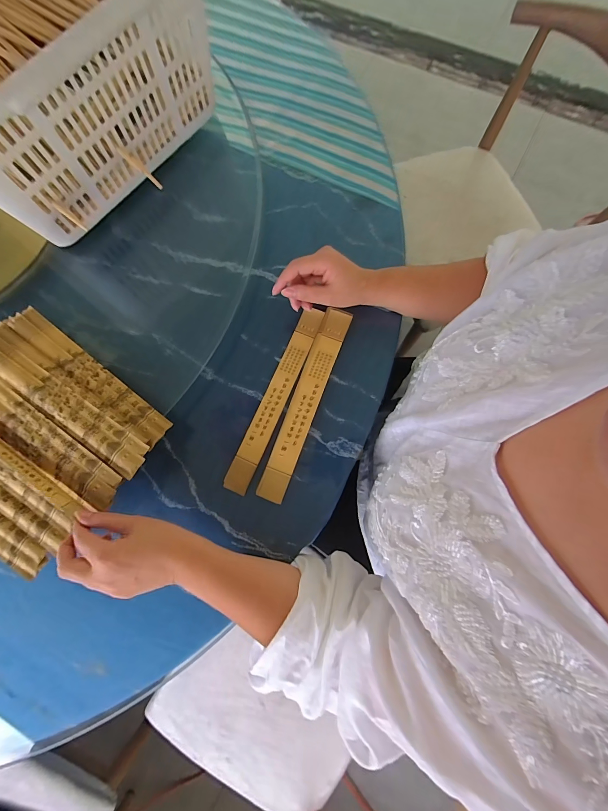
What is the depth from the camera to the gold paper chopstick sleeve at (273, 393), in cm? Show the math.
Edges: (316, 309), (232, 491)
True span across the view ≈ 26.9 cm
Apparent span = √((316 - 232)² + (491 - 309)²) = 200 px
Focal length ≈ 320 px
Distance = focal length · true span / apparent span = 320 · 26.9 / 200 = 43.0 cm
